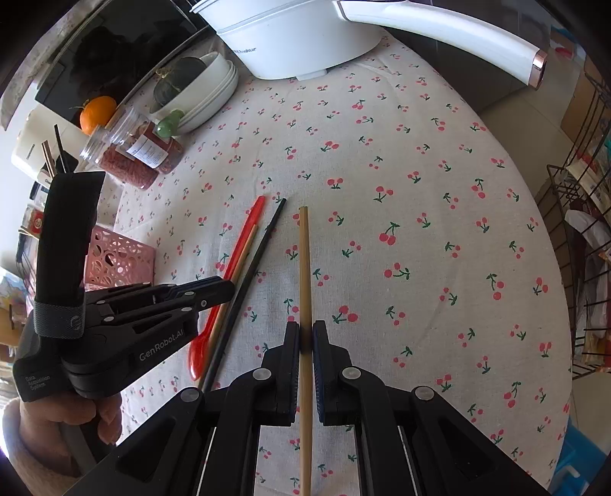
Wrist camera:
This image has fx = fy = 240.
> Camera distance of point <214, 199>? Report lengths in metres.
Depth: 0.24 metres.
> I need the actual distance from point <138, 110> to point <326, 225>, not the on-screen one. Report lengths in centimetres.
Somewhere around 31 centimetres.
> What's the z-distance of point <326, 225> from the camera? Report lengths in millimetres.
The depth is 181 millimetres.
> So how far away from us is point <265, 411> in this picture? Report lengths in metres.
It's about 0.06 metres away.
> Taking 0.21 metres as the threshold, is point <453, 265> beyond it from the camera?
no
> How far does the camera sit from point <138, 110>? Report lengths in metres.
The camera is 0.20 metres from point <138, 110>.
